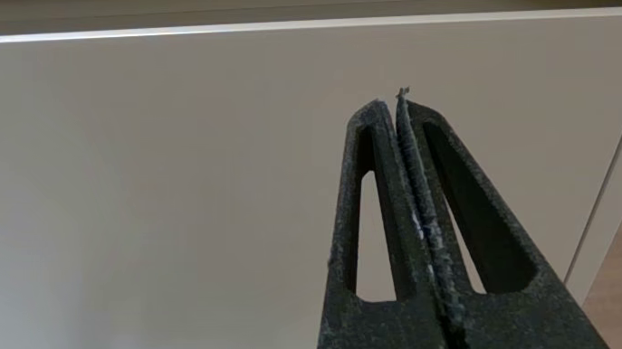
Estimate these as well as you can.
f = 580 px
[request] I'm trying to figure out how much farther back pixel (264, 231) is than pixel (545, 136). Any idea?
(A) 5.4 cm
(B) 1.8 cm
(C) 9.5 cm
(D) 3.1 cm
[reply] A
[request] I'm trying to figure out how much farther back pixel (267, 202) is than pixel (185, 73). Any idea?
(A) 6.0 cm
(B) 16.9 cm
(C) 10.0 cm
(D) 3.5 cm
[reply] A
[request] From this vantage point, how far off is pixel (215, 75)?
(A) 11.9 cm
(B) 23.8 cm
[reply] B
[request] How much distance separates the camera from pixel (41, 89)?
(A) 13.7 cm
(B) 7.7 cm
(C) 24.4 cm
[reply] C
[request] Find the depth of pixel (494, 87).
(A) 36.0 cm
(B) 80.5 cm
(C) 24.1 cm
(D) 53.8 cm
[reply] C
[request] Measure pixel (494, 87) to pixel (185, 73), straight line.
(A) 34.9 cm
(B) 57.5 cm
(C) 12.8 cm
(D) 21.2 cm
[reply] C
